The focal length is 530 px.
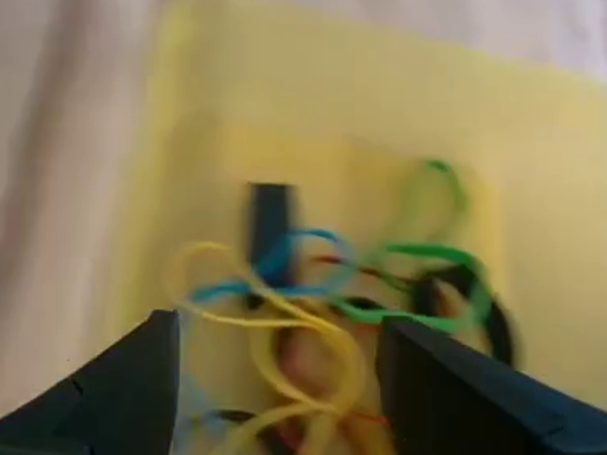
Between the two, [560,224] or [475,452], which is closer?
[475,452]

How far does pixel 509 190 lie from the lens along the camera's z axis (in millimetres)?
277

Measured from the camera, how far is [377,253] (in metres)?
0.24

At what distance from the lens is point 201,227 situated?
22.6cm

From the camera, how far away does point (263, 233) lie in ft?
0.70

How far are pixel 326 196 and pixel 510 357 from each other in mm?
102

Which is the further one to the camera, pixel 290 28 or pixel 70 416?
pixel 290 28

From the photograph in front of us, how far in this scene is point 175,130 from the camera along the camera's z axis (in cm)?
23.7

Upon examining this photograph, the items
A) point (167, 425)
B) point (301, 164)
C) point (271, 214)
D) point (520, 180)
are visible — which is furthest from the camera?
point (520, 180)

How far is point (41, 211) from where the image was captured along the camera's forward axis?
0.677 feet

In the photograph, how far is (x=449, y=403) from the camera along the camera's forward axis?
0.08m

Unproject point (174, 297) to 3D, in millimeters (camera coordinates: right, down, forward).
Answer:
(-54, 29, 212)

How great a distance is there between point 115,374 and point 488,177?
240mm

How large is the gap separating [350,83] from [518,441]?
0.601 feet

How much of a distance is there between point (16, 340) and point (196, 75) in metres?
0.14

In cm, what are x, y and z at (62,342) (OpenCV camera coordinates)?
(-9.4, 4.5, 19.3)

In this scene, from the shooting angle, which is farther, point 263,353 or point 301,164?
point 301,164

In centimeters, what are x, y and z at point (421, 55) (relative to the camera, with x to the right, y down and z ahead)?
(4.5, -6.7, 21.6)

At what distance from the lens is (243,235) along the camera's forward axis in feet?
0.76

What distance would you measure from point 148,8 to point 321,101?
3.98 inches

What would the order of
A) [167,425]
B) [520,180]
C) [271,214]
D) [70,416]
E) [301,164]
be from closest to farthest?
[70,416] → [167,425] → [271,214] → [301,164] → [520,180]

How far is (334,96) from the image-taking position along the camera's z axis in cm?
23.3

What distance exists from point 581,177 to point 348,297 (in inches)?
5.90
